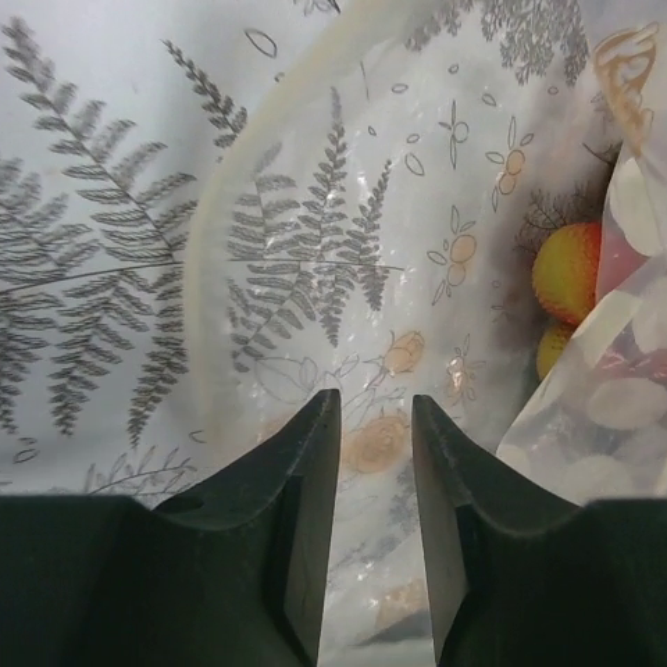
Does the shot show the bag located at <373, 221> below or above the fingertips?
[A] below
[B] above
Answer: [B]
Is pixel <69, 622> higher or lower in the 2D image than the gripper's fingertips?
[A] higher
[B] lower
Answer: [B]
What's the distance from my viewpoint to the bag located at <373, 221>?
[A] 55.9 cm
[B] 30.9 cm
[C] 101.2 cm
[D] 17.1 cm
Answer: [D]
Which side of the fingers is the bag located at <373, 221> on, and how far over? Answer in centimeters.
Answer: 0.1 cm to the left
